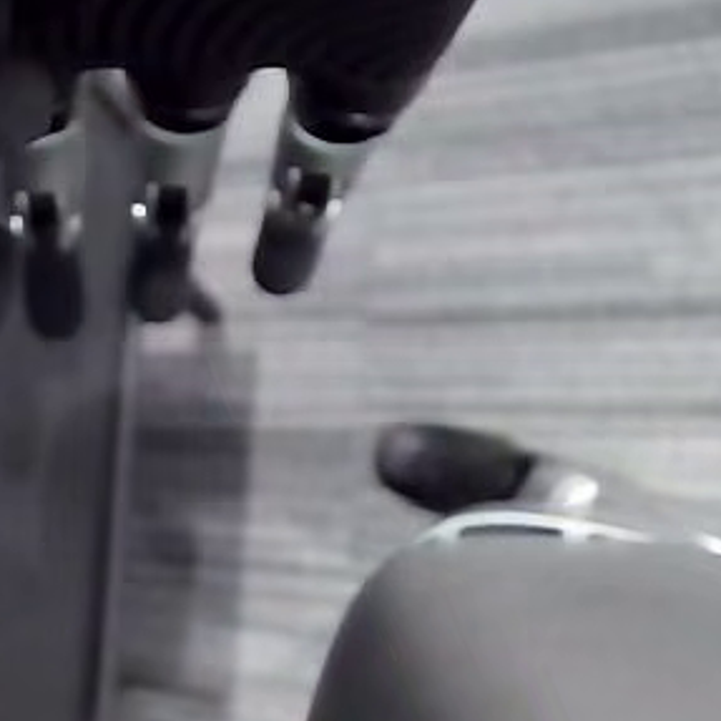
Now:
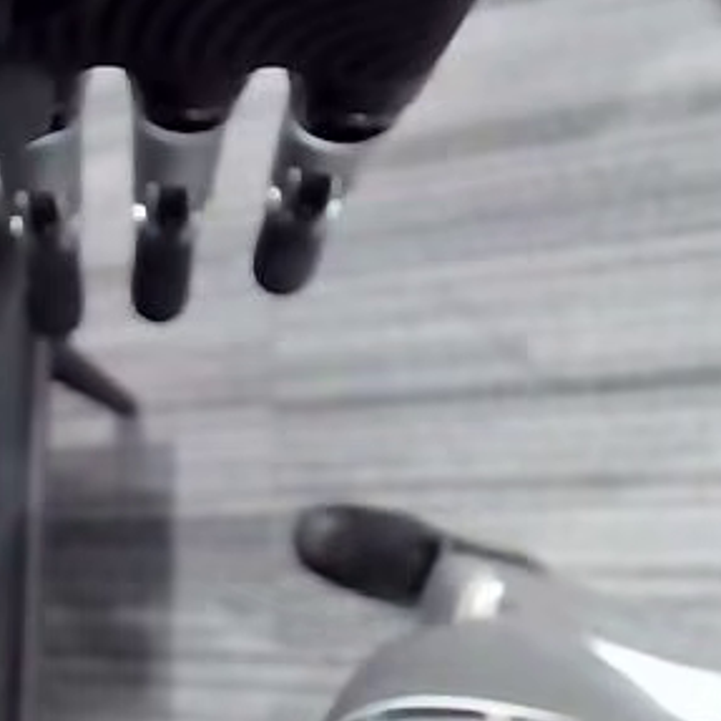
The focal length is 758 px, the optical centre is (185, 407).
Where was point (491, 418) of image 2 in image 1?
[601, 338]
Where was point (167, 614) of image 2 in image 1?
[241, 525]
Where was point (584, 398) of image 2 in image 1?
[707, 321]
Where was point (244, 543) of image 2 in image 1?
[324, 458]
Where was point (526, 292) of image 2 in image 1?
[653, 204]
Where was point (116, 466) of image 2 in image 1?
[197, 374]
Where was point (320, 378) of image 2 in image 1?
[417, 289]
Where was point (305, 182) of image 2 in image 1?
on the gripper
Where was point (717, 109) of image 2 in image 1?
out of view
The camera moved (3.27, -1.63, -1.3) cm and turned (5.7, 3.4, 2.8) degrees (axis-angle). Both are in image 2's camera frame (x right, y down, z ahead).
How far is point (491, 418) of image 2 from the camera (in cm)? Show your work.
Match in image 1: (601, 338)
Lens distortion: small
Corrected for the turn = (601, 338) rotated by (-5.7, -3.4, -2.8) degrees = (540, 396)
Disparity in x = 540 − 491 = 49 px
Pixels from centre = 540 − 185 = 355 px
Depth = (focal length × move right − pixels from centre × move ahead) / disparity = (758 × 3.27 − 355 × (-1.3)) / 49 = (2478.66 − (-461.5)) / 49 = 2940.16 / 49 = 60.0 cm
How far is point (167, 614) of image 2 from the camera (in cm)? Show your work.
Match in image 1: (241, 525)
Lens distortion: small
Corrected for the turn = (241, 525) rotated by (-5.7, -3.4, -2.8) degrees = (204, 601)
Disparity in x = 204 − 167 = 37 px
Pixels from centre = 204 − 185 = 19 px
Depth = (focal length × move right − pixels from centre × move ahead) / disparity = (758 × 3.27 − 19 × (-1.3)) / 37 = (2478.66 − (-24.7)) / 37 = 2503.36 / 37 = 67.7 cm
